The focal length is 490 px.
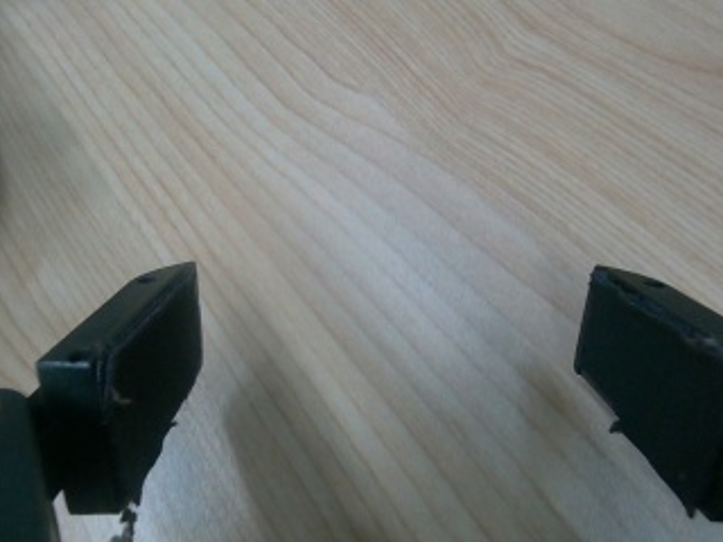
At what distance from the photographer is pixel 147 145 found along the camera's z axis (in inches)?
5.78

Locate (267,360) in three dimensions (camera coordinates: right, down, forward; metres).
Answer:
(-0.022, 0.021, 0.114)

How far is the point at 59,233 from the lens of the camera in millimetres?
132

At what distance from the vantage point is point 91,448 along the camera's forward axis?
0.207 ft

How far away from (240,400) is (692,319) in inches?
3.42

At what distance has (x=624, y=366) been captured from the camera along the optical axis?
3.24 inches

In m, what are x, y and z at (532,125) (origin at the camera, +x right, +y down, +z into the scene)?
(0.050, -0.043, 0.147)

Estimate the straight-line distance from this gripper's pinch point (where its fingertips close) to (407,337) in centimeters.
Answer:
1.2

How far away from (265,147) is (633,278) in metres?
0.103

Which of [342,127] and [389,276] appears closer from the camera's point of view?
[389,276]

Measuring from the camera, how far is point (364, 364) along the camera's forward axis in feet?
0.373

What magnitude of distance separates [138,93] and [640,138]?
0.155 metres

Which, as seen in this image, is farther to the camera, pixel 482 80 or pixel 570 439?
pixel 482 80

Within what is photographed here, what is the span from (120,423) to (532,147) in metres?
0.126

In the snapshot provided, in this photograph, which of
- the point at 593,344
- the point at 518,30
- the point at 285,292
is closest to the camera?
the point at 593,344

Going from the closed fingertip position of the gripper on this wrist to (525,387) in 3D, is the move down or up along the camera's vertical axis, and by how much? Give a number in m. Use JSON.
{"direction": "down", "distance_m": 0.019}

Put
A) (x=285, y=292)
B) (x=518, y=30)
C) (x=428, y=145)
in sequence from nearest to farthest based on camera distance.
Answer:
(x=285, y=292) < (x=428, y=145) < (x=518, y=30)

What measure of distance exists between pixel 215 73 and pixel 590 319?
0.137 m

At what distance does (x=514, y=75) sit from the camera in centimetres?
15.8

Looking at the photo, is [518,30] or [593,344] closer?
[593,344]

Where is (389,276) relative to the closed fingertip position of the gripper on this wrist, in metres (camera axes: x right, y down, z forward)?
(0.003, -0.005, 0.012)

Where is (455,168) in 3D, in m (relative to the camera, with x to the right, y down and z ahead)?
(0.026, -0.029, 0.140)

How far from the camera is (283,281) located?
0.124 metres

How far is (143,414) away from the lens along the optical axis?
0.233 feet

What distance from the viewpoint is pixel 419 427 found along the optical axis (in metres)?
0.107

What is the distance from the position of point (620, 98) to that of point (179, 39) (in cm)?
14.7

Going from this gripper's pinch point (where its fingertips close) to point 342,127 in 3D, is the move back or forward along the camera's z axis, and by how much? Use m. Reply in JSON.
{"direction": "forward", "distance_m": 0.036}
